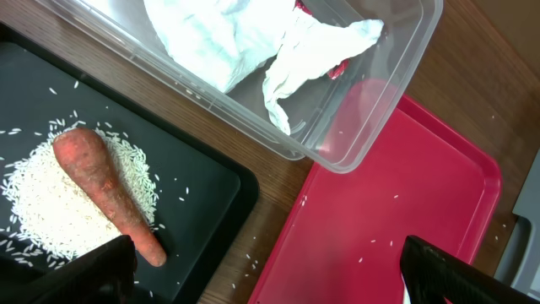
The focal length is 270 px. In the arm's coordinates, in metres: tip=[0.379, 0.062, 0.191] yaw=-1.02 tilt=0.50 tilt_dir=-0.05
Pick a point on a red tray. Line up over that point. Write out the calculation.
Red tray: at (420, 190)
Going straight down, the gripper lands at: (212, 175)
Error right in the picture ≈ 0.279 m
Error up in the picture ≈ -0.029 m
Picture right, in the arm's axes = (cos(yaw), sin(yaw)) = (cos(-1.02), sin(-1.02)) = (0.523, -0.852)
Picture up, in the arm's axes = (-sin(yaw), cos(yaw)) = (0.852, 0.523)
Move = error right * picture right + error up * picture up = 0.279 * (0.523, -0.852) + (-0.029) * (0.852, 0.523) = (0.121, -0.253) m
New position = tip + move = (0.379, 0.062) + (0.121, -0.253) = (0.500, -0.191) m
Length of the move = sqrt(0.121^2 + (-0.253)^2) = 0.280 m
Lined up before the move (within 0.02 m)? 0.280 >= 0.02, so no
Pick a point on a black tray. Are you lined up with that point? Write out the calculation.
Black tray: at (203, 219)
Going straight down, the gripper lands at: (212, 175)
Error right in the picture ≈ -0.009 m
Error up in the picture ≈ -0.046 m
Picture right, in the arm's axes = (cos(yaw), sin(yaw)) = (cos(-1.02), sin(-1.02)) = (0.523, -0.852)
Picture up, in the arm's axes = (-sin(yaw), cos(yaw)) = (0.852, 0.523)
Move = error right * picture right + error up * picture up = -0.009 * (0.523, -0.852) + (-0.046) * (0.852, 0.523) = (-0.044, -0.016) m
New position = tip + move = (0.379, 0.062) + (-0.044, -0.016) = (0.335, 0.046) m
Length of the move = sqrt((-0.044)^2 + (-0.016)^2) = 0.047 m
Lined up (within 0.02 m)? 0.047 >= 0.02, so no
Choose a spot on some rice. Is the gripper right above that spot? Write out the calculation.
Rice: at (47, 198)
Going straight down, the gripper lands at: (212, 175)
Error right in the picture ≈ -0.145 m
Error up in the picture ≈ -0.015 m
Picture right, in the arm's axes = (cos(yaw), sin(yaw)) = (cos(-1.02), sin(-1.02)) = (0.523, -0.852)
Picture up, in the arm's axes = (-sin(yaw), cos(yaw)) = (0.852, 0.523)
Move = error right * picture right + error up * picture up = -0.145 * (0.523, -0.852) + (-0.015) * (0.852, 0.523) = (-0.089, 0.116) m
New position = tip + move = (0.379, 0.062) + (-0.089, 0.116) = (0.290, 0.178) m
Length of the move = sqrt((-0.089)^2 + 0.116^2) = 0.146 m
Lined up (within 0.02 m)? 0.146 >= 0.02, so no
